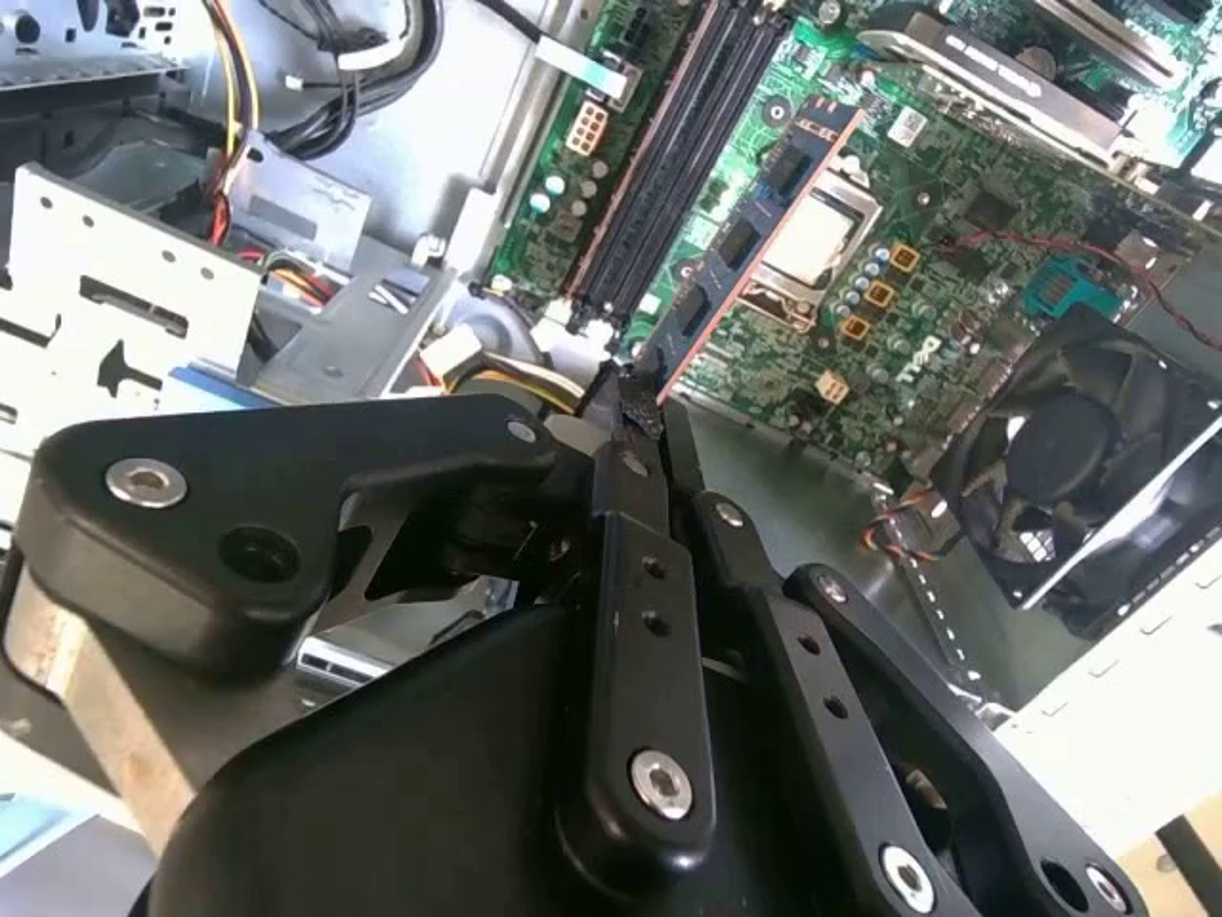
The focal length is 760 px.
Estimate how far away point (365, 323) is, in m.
0.278
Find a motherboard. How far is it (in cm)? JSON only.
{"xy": [974, 211], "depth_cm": 32.7}
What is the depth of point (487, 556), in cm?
11.1
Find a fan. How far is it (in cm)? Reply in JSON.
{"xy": [1093, 415], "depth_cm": 26.9}
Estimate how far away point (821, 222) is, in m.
0.327
